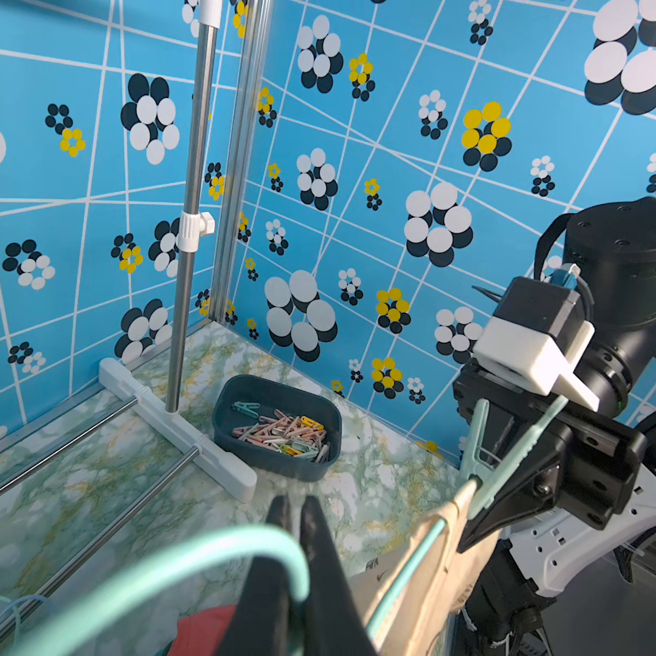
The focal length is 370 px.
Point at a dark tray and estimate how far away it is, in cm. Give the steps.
Location: (246, 388)
Edge pixels: (265, 469), (290, 387)
Size in pixels = sqrt((290 - 265)^2 + (469 - 387)^2) = 86 px
Actual size: about 17.6 cm
Depth = focal length * actual size / size in pixels = 370 * 17.6 / 86 = 75.7 cm
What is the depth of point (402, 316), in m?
0.807
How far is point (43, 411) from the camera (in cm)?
69.9
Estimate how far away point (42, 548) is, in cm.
50.5
